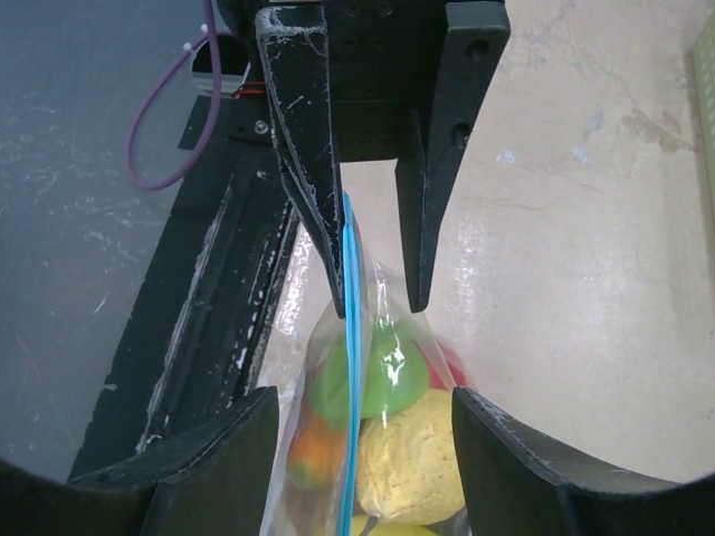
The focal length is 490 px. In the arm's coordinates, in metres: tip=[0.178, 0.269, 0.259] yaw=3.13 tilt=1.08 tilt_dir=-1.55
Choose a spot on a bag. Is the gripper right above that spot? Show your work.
Bag: at (371, 463)
Where the gripper would land: (379, 416)
Offset right in the picture: about -0.005 m
Offset up in the picture: about -0.023 m
Picture right, in the arm's axes = (cos(yaw), sin(yaw)) = (cos(3.13), sin(3.13)) = (-1.000, 0.012)
Picture up, in the arm's axes = (-sin(yaw), cos(yaw)) = (-0.012, -1.000)
Move = offset right * picture right + offset up * picture up = -0.005 * (-1.000, 0.012) + (-0.023) * (-0.012, -1.000) = (0.005, 0.023) m
Target = tip + move = (0.178, 0.269) + (0.005, 0.023) = (0.183, 0.292) m
Distance to move = sqrt(0.005^2 + 0.023^2) = 0.024 m
Lined up (within 0.02 m)? 0.024 >= 0.02, so no
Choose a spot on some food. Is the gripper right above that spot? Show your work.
Food: at (407, 469)
Where the gripper would land: (379, 416)
Offset right in the picture: about 0.013 m
Offset up in the picture: about -0.026 m
Picture right, in the arm's axes = (cos(yaw), sin(yaw)) = (cos(3.13), sin(3.13)) = (-1.000, 0.012)
Picture up, in the arm's axes = (-sin(yaw), cos(yaw)) = (-0.012, -1.000)
Move = offset right * picture right + offset up * picture up = 0.013 * (-1.000, 0.012) + (-0.026) * (-0.012, -1.000) = (-0.013, 0.026) m
Target = tip + move = (0.178, 0.269) + (-0.013, 0.026) = (0.165, 0.295) m
Distance to move = sqrt((-0.013)^2 + 0.026^2) = 0.029 m
Lined up (within 0.02 m)? 0.029 >= 0.02, so no
